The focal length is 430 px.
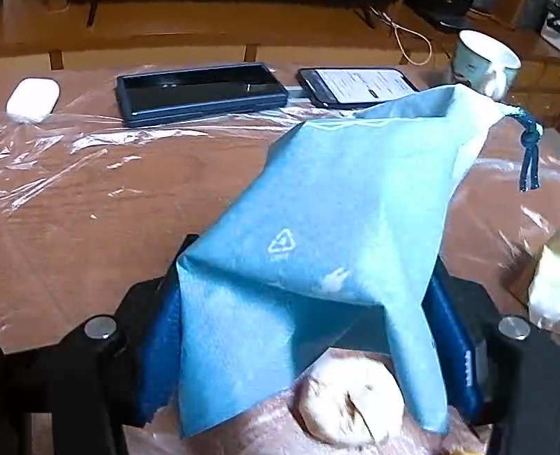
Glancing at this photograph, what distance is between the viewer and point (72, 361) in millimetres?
72

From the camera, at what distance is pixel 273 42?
3.842ft

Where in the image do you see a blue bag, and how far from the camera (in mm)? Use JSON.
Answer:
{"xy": [330, 233], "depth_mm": 85}

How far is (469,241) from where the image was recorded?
1.116ft

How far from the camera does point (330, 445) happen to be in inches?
8.63

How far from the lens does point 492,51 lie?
434 mm

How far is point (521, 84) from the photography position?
1.779 m

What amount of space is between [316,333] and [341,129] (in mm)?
50

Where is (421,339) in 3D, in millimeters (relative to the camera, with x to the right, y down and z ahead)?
(27, 23, 79)

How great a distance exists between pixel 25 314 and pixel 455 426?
10.68 inches

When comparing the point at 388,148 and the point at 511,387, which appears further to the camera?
the point at 388,148

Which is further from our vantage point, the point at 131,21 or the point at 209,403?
the point at 131,21

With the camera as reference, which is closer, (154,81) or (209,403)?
(209,403)

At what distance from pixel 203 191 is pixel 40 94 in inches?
7.18

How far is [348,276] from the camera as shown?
0.079 meters

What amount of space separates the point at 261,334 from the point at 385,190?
0.134 feet

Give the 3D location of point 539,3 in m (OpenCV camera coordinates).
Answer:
(1.391, -1.131, 1.733)

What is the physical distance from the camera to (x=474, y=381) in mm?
71
